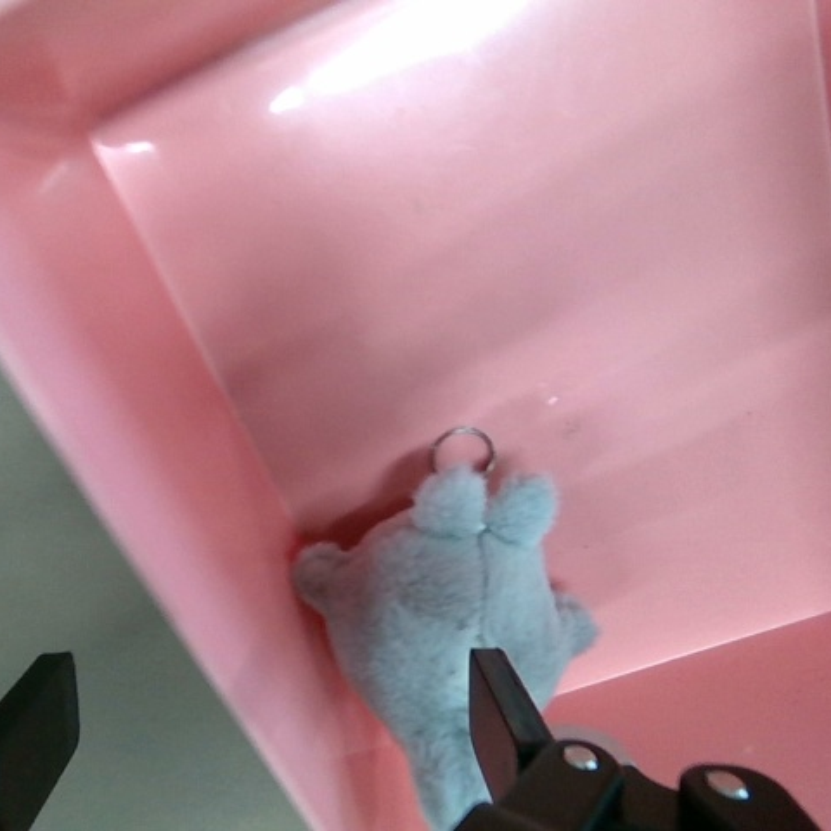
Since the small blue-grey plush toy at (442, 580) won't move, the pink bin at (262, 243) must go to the right in the image to meet it.
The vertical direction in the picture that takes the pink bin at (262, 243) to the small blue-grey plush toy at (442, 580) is down.
